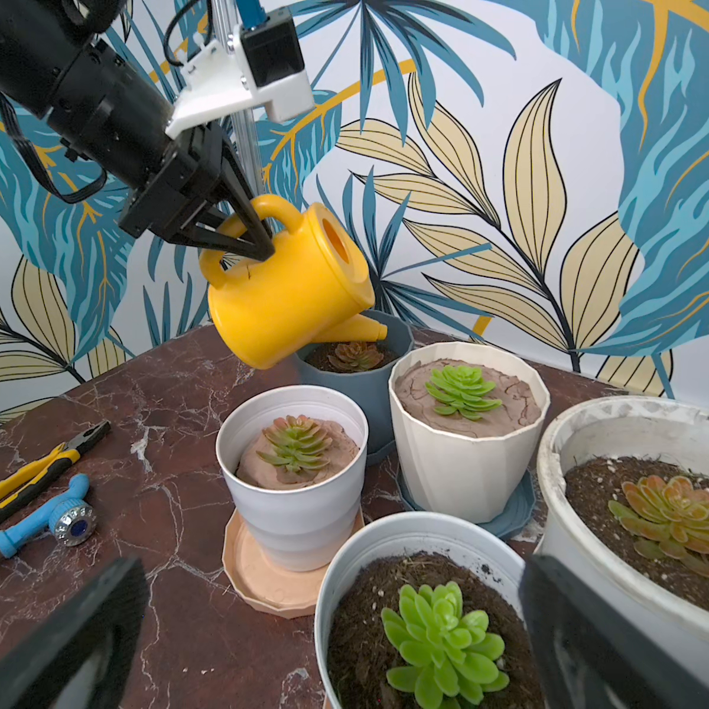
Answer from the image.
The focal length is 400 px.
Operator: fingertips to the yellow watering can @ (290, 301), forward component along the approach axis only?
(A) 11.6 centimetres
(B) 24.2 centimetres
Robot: B
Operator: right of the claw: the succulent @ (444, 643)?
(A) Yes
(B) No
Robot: A
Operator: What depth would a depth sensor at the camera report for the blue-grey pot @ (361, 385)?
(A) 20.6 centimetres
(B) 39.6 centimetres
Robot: B
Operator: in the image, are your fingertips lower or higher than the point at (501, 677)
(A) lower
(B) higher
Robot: B
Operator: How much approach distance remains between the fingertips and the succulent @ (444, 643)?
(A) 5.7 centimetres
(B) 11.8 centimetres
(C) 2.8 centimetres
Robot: A
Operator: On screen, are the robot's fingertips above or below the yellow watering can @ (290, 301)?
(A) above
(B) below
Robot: B
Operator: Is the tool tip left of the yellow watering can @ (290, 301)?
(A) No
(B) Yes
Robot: A
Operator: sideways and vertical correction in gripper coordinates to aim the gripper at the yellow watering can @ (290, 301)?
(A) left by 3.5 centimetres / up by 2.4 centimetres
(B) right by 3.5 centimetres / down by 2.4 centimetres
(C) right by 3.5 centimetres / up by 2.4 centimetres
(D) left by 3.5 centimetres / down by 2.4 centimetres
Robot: D
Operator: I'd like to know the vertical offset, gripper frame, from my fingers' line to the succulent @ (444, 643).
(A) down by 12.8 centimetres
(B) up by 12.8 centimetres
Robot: A
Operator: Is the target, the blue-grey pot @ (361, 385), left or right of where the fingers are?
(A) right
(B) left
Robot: A
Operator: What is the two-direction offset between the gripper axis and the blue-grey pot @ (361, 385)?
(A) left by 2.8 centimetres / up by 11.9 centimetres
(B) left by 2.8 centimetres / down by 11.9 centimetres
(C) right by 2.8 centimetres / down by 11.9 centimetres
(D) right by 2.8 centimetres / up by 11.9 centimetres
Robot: C
